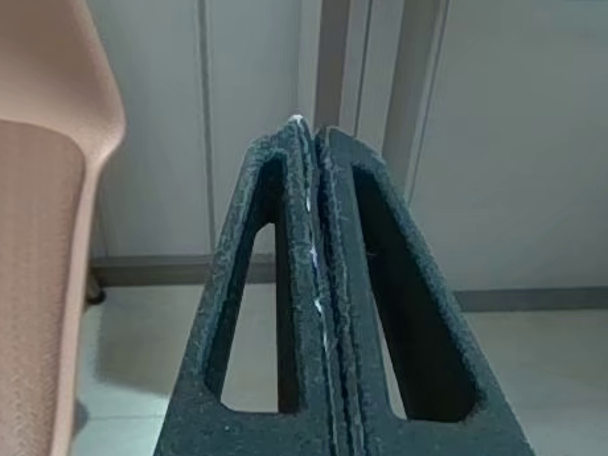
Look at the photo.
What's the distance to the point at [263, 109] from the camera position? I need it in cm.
90.3 cm
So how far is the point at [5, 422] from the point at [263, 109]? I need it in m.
0.548 m
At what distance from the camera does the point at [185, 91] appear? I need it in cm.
87.8 cm
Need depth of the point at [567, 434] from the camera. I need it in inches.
41.1 in
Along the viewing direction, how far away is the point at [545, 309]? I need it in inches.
45.1 in
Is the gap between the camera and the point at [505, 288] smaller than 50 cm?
no
